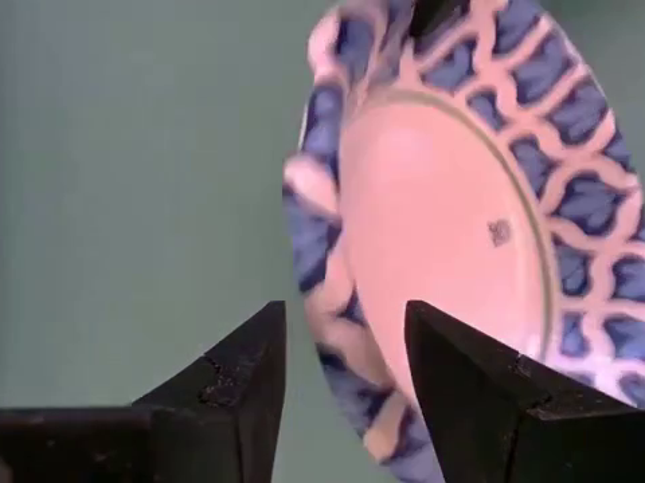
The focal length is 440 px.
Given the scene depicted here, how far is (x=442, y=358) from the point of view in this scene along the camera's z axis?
84 millimetres

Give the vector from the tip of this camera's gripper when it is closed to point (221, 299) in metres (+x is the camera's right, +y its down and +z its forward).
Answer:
(-0.078, 0.021, 0.193)

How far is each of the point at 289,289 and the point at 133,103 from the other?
0.167 metres

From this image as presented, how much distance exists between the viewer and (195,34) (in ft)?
0.976

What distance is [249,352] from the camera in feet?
0.248

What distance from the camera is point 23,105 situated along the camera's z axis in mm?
289

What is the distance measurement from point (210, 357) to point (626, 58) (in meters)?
0.377

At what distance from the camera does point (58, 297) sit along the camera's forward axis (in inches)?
11.56

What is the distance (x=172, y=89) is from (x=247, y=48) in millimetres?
59

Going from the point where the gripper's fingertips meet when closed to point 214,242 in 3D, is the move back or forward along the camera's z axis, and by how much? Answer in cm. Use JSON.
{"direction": "forward", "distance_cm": 19.2}

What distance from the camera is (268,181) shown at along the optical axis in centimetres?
30.3

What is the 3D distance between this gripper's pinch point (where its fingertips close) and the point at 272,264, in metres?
0.200

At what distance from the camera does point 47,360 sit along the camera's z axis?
0.962 feet

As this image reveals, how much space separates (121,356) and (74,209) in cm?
10.7

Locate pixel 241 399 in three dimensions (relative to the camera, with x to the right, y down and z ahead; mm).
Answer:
(-11, 22, 60)

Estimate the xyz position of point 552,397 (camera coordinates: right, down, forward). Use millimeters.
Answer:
(32, 22, 61)

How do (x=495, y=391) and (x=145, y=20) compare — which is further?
(x=145, y=20)

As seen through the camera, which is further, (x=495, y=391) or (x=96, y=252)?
(x=96, y=252)

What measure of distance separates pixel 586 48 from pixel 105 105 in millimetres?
344

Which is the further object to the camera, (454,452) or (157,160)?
(157,160)

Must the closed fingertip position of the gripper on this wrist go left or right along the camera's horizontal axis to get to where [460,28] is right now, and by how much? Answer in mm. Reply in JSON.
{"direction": "right", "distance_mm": 51}

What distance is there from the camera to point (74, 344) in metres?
0.295

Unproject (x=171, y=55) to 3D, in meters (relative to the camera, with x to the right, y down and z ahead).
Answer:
(-0.105, -0.128, 0.296)

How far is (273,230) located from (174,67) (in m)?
0.131

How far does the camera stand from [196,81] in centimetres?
29.8
